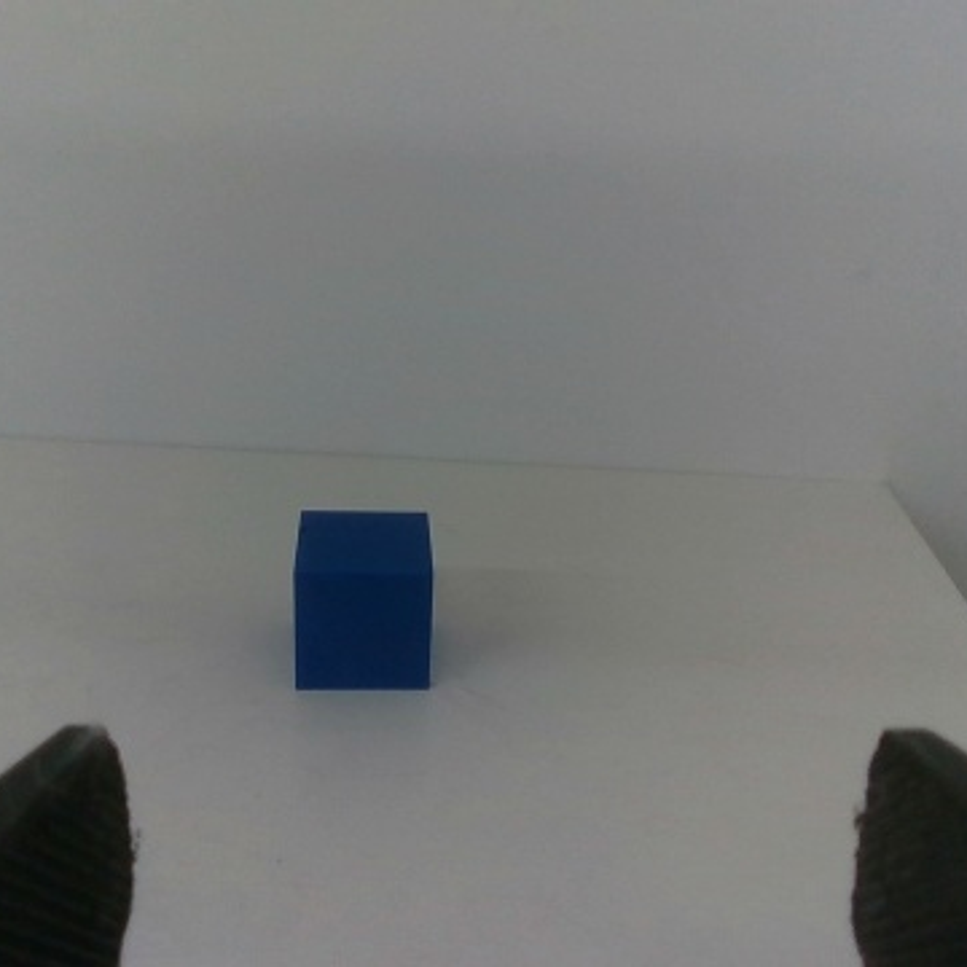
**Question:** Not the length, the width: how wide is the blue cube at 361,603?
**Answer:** 4.9cm

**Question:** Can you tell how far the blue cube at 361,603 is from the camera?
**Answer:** 43.5cm

